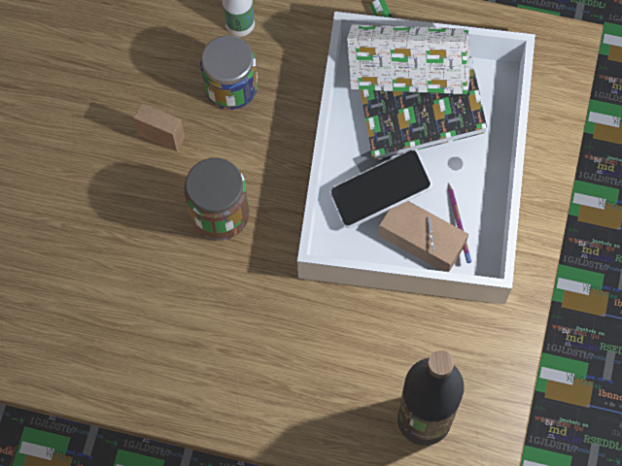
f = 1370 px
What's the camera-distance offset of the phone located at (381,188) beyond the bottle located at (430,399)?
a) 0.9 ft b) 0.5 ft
a
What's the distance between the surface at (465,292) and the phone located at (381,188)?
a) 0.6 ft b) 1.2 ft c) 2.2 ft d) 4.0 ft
a
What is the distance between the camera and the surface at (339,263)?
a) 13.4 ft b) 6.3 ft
b
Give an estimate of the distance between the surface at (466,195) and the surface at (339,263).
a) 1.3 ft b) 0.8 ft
b
